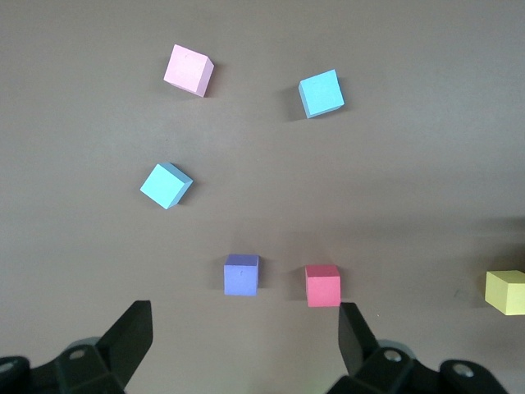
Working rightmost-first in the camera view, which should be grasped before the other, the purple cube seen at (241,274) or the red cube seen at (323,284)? the red cube
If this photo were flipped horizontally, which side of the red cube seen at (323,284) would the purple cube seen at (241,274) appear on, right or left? right
